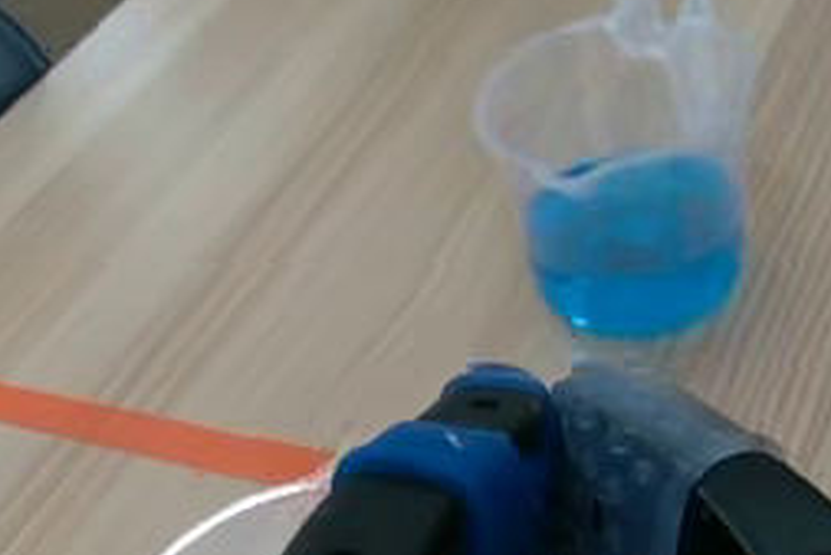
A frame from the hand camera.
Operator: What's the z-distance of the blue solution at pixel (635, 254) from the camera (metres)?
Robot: about 0.425 metres
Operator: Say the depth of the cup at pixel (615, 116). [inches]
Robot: about 18.9 inches
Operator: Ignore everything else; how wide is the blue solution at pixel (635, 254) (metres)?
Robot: about 0.072 metres
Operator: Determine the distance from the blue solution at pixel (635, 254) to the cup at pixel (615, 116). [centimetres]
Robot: about 8.1 centimetres
